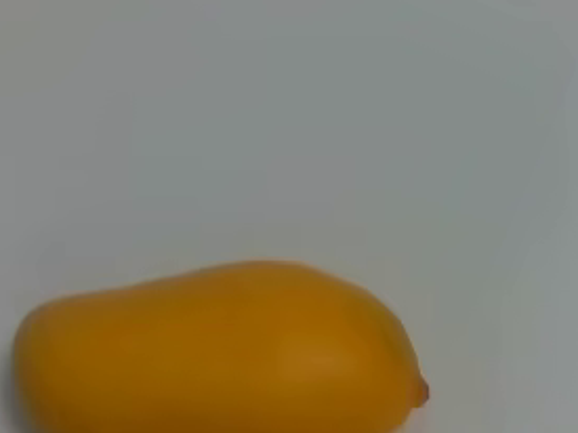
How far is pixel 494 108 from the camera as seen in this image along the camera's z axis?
1.614 ft

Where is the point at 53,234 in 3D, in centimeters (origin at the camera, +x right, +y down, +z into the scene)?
(-8.3, 0.7, 46.5)

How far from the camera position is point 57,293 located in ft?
1.473

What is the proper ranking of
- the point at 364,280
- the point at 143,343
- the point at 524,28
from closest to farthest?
the point at 143,343 → the point at 364,280 → the point at 524,28

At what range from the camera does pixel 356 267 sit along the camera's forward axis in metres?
0.450

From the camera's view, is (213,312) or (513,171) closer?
(213,312)

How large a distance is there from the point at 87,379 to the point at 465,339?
0.425 ft

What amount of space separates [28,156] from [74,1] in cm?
8.2

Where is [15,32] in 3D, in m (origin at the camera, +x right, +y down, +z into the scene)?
(-0.107, -0.073, 0.525)

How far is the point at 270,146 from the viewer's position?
485mm

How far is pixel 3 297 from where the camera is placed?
0.450 metres

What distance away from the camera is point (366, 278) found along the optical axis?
44.8 cm

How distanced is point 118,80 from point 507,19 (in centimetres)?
15.8

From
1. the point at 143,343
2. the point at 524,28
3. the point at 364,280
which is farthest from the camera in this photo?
the point at 524,28

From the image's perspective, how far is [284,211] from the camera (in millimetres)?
467

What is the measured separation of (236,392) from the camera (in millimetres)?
368

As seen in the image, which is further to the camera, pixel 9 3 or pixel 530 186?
pixel 9 3

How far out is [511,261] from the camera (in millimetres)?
449

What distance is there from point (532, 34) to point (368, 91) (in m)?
0.074

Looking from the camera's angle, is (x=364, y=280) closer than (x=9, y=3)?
Yes

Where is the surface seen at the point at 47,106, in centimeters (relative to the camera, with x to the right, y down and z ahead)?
(-9.1, -4.2, 50.2)

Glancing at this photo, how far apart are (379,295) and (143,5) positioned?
0.170 meters

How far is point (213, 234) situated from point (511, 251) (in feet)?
0.351
